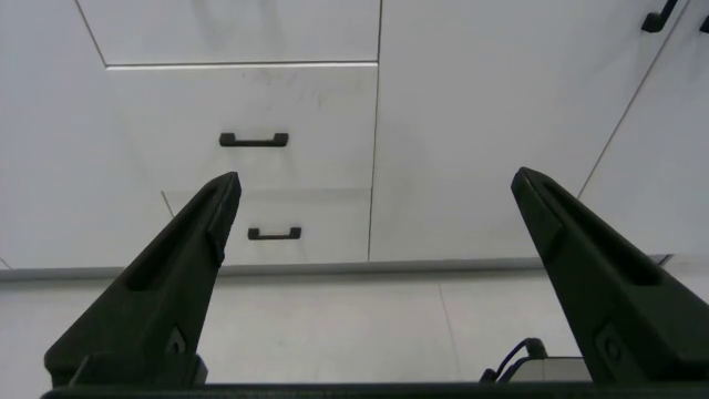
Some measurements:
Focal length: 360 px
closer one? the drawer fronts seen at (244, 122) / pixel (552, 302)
The drawer fronts seen at (244, 122).
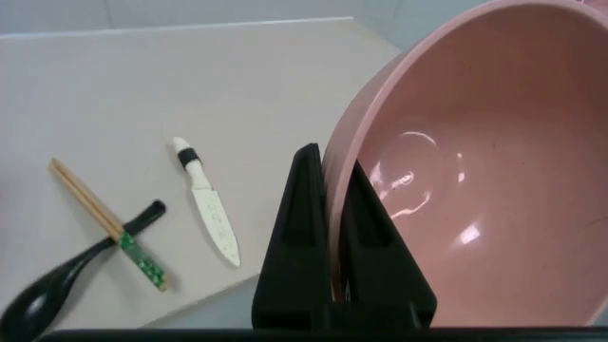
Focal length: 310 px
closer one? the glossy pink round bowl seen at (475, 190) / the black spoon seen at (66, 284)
The glossy pink round bowl.
